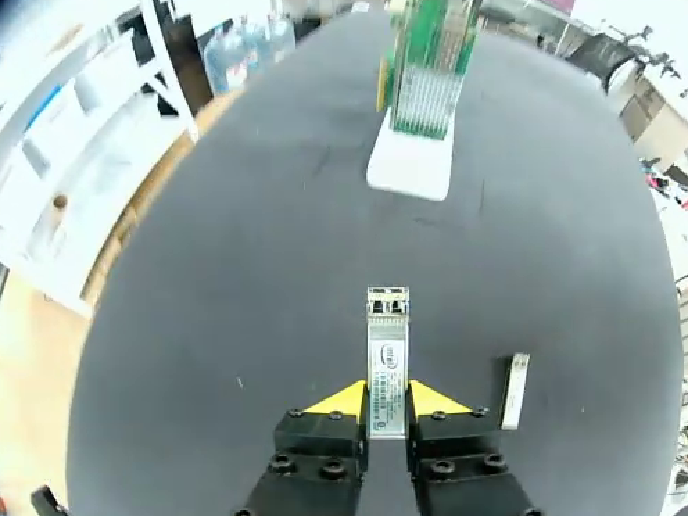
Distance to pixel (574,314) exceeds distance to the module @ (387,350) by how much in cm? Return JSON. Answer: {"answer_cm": 10.4}
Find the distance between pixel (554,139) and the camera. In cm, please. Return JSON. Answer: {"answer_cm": 31.2}
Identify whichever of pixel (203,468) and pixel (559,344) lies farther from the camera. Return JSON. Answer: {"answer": "pixel (559,344)"}
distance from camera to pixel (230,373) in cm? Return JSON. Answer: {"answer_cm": 20.1}
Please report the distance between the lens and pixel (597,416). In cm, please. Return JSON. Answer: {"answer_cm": 15.4}
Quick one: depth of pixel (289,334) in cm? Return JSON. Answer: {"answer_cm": 21.4}
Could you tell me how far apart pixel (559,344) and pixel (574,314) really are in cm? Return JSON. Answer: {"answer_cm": 3.7}
